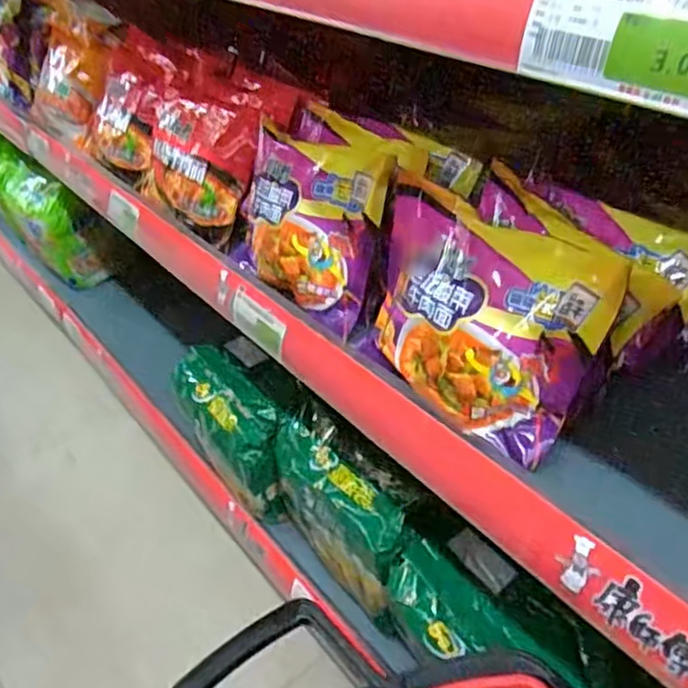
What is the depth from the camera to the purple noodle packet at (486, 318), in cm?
45.3
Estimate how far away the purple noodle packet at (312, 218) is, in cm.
55.8
